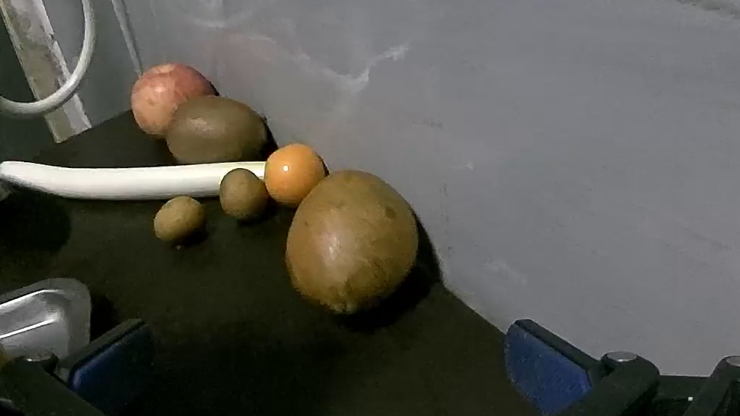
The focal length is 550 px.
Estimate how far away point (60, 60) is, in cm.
66.0
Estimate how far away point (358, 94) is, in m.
0.23
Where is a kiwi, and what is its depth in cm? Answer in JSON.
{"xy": [216, 127], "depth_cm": 32.6}
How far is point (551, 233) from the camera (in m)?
0.17
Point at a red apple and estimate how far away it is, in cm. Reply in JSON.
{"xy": [168, 97], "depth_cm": 38.0}
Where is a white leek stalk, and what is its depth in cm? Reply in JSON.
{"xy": [121, 180], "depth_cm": 33.4}
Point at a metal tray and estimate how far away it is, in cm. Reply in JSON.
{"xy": [33, 314], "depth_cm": 26.0}
